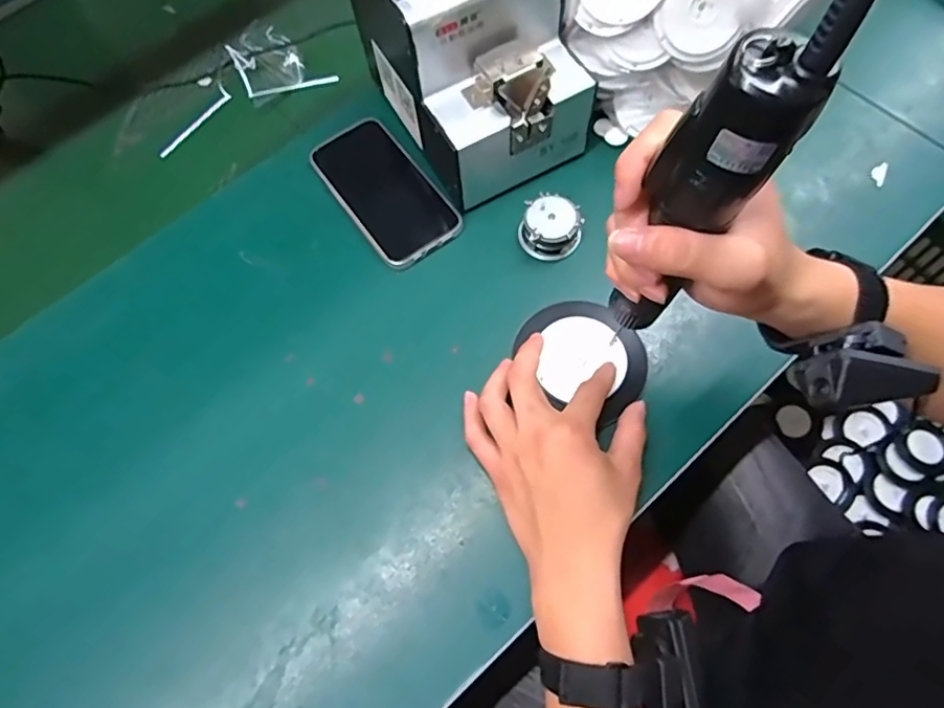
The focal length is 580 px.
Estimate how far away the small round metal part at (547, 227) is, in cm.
47.3
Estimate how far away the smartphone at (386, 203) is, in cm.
50.6
